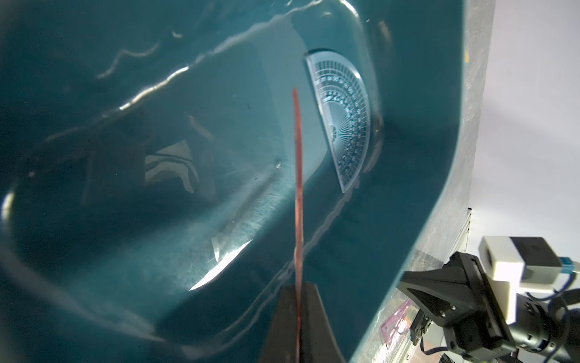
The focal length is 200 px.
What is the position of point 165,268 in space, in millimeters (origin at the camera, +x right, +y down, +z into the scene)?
(-61, 41, 99)

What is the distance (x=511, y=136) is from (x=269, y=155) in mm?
601

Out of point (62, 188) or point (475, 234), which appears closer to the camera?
point (62, 188)

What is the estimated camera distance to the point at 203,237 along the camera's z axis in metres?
0.11

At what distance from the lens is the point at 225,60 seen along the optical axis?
93 millimetres

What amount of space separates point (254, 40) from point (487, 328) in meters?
0.32

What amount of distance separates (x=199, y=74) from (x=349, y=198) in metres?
0.14

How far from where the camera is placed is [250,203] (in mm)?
119

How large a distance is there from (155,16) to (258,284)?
0.460 ft

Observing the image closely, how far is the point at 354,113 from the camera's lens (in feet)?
0.52

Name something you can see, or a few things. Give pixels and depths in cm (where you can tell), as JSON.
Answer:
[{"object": "protractor", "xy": [344, 119], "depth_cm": 15.3}, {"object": "brownish triangle", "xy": [298, 176]}]

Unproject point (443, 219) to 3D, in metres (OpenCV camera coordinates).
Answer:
(0.317, 0.079, 0.426)

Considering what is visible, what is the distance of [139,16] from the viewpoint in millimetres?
71

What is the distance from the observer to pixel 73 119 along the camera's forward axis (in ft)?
0.22

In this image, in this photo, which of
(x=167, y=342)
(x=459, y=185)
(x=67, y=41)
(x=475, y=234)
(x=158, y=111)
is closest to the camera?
(x=67, y=41)

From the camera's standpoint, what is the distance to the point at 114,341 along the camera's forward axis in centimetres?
9.2

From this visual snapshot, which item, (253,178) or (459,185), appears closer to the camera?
(253,178)

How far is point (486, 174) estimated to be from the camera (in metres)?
0.52
